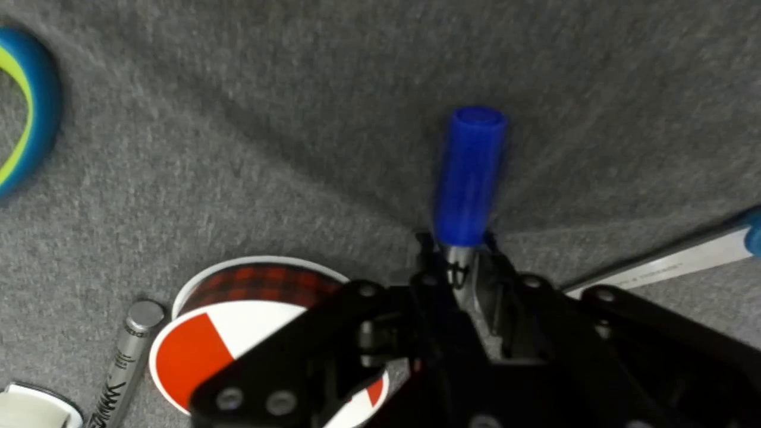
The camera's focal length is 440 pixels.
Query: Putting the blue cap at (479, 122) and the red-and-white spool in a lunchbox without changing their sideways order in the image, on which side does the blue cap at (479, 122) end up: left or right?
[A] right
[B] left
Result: A
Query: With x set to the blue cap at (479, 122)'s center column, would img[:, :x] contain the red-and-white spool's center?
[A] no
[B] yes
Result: B
